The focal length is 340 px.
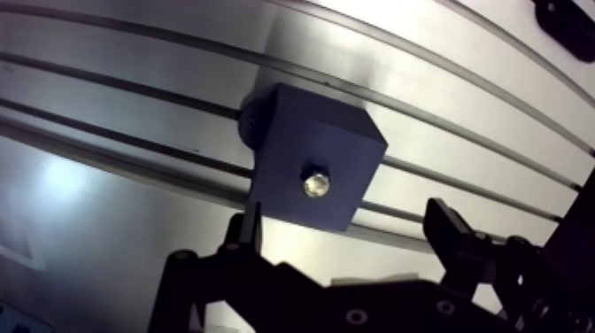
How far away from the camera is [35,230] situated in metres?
0.328

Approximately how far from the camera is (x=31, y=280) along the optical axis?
0.374m

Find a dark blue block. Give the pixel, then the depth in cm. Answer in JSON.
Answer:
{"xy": [297, 142], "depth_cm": 21.0}

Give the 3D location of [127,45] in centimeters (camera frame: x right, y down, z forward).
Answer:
(-12.8, -10.2, 24.4)

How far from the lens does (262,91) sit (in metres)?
0.265

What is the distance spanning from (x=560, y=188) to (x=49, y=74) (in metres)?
0.567

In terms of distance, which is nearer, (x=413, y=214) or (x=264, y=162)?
(x=264, y=162)

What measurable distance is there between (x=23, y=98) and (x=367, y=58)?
1.072 ft

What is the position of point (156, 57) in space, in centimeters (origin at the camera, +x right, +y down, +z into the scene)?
(-10.4, -9.1, 25.0)

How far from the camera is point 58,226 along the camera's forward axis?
12.71 inches

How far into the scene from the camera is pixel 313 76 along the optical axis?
26.7 centimetres

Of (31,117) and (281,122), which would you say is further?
(31,117)

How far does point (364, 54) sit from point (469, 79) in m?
0.104

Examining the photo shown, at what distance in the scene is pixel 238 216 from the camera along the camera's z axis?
0.156m

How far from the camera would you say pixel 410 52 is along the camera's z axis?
0.254m

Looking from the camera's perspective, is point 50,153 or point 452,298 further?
point 50,153

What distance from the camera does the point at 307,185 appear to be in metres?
0.214

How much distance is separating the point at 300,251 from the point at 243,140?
130mm
